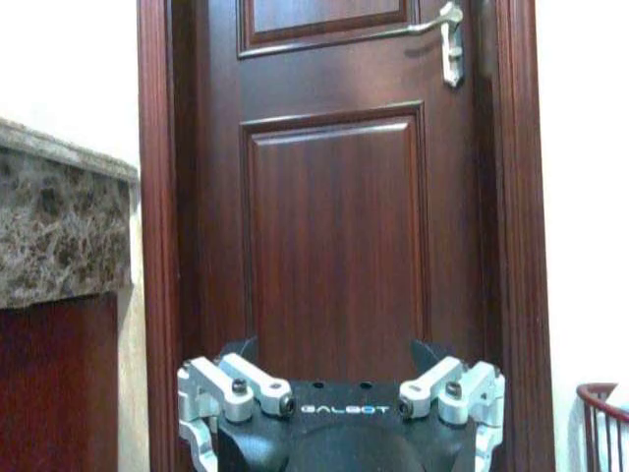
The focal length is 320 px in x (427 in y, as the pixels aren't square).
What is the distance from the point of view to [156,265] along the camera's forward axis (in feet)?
2.377

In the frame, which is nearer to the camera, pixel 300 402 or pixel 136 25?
pixel 300 402

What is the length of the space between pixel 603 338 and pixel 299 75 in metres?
0.785

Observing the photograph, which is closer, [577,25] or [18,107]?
[577,25]

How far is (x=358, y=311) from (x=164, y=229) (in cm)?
47.5

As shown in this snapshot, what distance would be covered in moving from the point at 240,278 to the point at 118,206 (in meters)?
0.299

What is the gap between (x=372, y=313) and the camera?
2.551ft

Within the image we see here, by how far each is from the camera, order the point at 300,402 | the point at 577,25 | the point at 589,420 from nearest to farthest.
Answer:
the point at 300,402, the point at 589,420, the point at 577,25

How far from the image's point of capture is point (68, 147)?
1.798 ft

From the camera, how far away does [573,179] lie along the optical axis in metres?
0.633

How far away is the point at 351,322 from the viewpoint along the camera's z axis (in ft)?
2.575

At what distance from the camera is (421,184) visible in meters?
0.766

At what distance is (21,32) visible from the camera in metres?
0.801

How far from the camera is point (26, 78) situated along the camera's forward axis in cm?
79.4

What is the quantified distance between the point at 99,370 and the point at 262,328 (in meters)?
0.360

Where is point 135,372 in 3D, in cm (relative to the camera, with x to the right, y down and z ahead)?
(-43.0, 23.2, 74.6)

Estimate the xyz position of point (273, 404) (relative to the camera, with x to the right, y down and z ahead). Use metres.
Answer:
(-0.018, 0.050, 0.129)

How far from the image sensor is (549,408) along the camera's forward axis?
0.591 m

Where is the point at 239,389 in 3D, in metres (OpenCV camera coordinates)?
(-0.034, 0.048, 0.136)

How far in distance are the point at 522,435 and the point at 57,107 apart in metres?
1.161

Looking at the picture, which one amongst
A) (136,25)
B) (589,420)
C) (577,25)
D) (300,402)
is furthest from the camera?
(136,25)

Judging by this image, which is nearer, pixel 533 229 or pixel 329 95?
pixel 533 229

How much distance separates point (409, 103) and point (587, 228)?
415 millimetres
